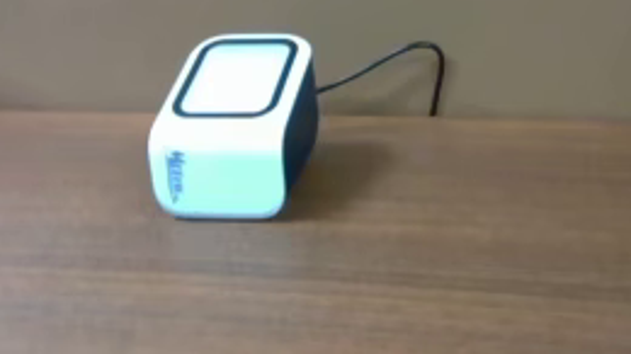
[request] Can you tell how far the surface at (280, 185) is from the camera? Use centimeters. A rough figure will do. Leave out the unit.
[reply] 51
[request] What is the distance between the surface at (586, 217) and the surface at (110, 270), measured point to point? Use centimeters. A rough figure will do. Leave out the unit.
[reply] 29
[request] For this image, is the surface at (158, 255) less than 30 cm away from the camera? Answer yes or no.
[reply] no
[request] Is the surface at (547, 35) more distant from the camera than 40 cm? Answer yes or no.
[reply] yes
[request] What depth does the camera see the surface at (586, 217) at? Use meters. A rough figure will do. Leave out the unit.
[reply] 0.47
